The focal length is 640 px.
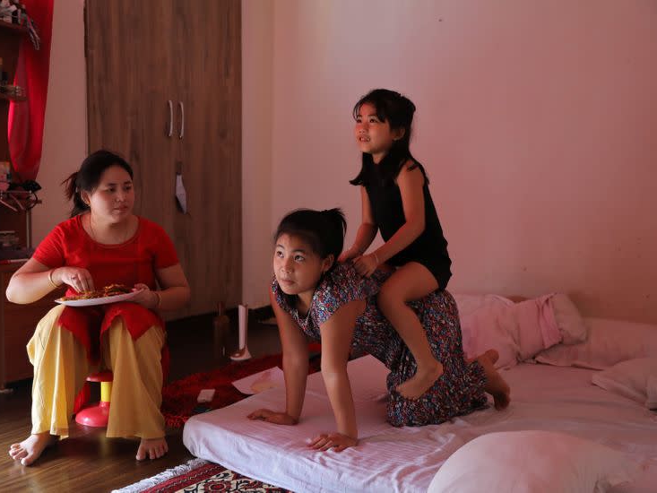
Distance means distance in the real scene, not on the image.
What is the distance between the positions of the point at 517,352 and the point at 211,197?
2233mm

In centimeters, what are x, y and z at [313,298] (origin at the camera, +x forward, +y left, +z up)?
(177, 4, -14)

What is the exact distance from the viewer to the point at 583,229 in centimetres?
310

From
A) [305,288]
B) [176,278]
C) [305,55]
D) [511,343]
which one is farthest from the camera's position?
[305,55]

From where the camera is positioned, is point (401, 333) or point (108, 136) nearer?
point (401, 333)

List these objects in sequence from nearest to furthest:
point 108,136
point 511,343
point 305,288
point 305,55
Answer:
point 305,288 → point 511,343 → point 108,136 → point 305,55

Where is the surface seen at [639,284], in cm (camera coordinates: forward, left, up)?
(298, -143, -17)

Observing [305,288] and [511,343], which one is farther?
[511,343]

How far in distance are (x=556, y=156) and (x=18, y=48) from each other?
2.58 m

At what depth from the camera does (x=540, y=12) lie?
317cm

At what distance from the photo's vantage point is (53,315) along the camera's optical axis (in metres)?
1.97

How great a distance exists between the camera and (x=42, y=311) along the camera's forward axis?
108 inches

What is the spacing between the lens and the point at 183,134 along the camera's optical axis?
3866 millimetres

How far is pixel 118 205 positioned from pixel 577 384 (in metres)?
1.73

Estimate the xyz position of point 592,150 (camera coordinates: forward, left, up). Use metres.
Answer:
(3.06, -1.24, 0.46)

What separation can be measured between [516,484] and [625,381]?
1.20 meters

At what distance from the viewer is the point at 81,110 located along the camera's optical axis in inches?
130

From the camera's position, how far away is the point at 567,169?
123 inches

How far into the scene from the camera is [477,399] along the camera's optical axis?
2057mm

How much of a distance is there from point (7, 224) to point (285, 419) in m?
1.79

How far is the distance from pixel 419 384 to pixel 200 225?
8.14ft

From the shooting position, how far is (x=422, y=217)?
2.05 meters

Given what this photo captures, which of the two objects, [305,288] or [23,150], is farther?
[23,150]
